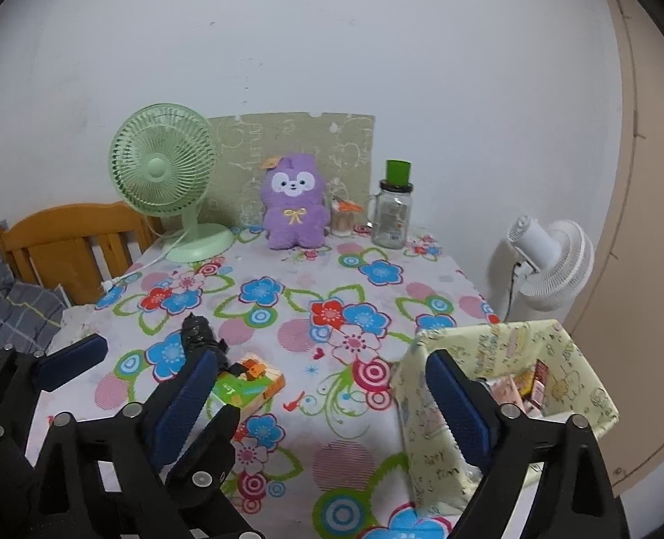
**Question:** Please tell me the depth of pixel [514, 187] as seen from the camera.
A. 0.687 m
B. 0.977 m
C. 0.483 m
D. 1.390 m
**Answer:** A.

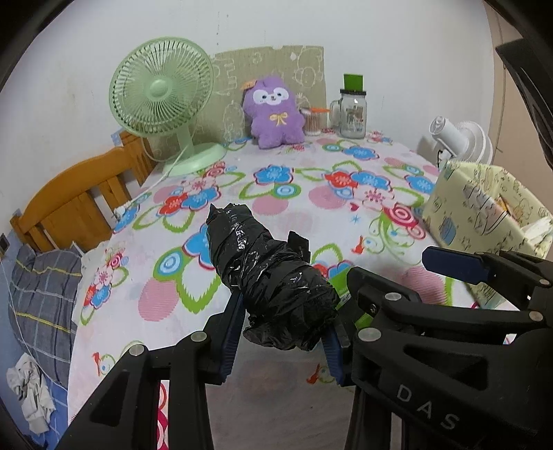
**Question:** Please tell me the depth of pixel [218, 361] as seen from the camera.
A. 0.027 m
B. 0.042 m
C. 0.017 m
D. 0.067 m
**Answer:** D.

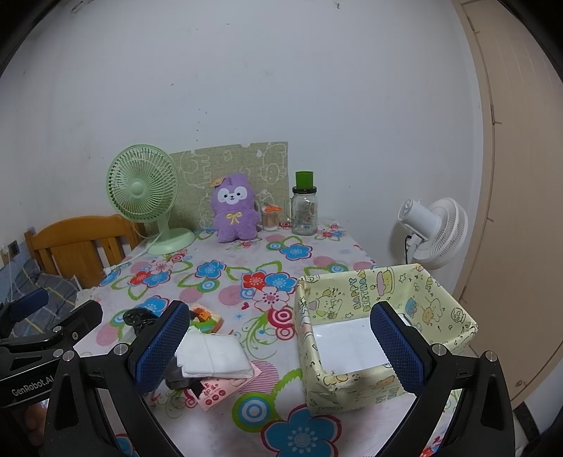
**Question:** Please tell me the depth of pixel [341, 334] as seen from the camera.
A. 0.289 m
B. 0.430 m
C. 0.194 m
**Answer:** A.

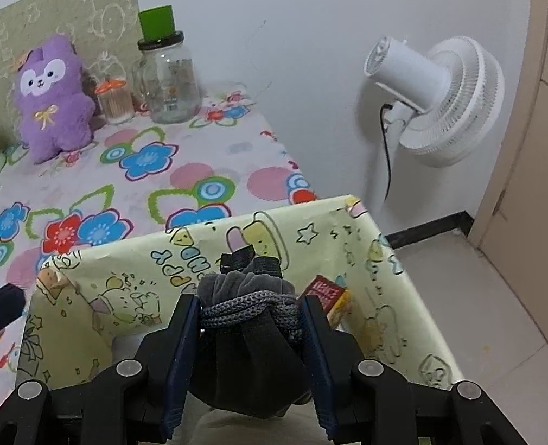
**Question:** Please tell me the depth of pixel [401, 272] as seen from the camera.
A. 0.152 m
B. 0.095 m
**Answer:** A.

